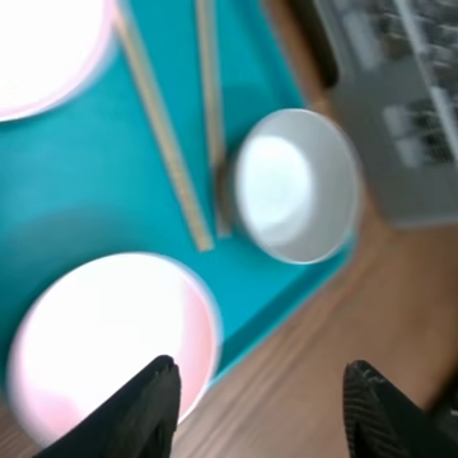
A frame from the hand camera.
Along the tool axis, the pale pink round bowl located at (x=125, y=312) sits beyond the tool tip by 163 mm.
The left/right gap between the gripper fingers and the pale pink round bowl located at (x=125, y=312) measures 96 mm to the left.
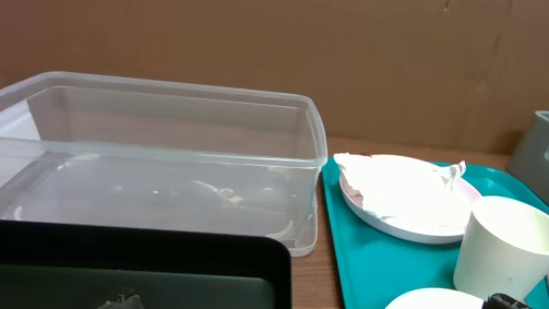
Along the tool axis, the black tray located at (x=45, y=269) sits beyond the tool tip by 159 mm.
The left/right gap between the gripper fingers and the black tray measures 224 mm to the left.
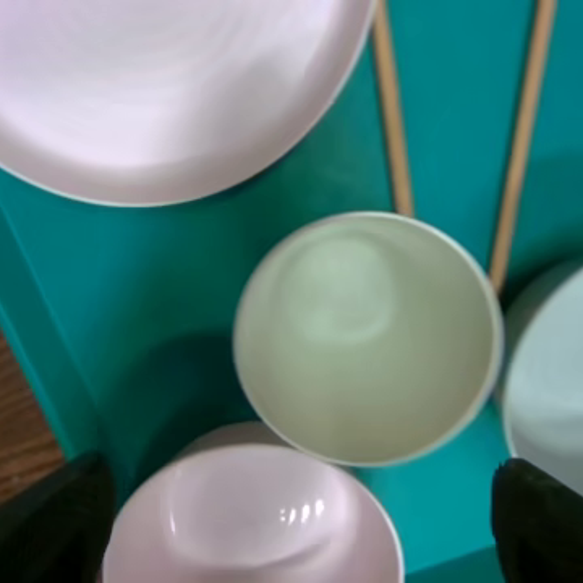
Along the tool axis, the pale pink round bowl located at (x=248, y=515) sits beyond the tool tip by 109 mm.
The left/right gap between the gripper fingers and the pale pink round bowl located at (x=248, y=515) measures 27 mm to the left.
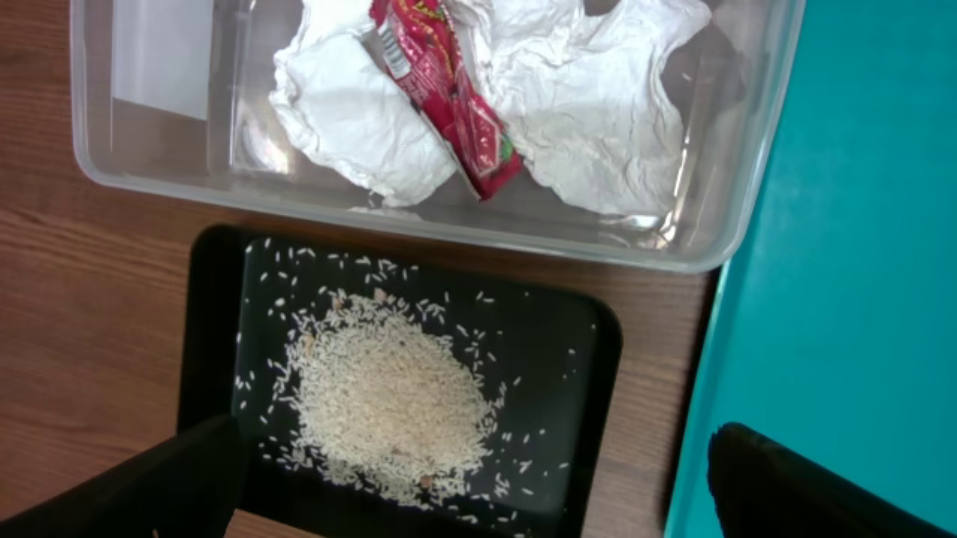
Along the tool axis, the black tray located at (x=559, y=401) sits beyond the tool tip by 168 mm.
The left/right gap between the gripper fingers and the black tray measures 51 mm to the right.
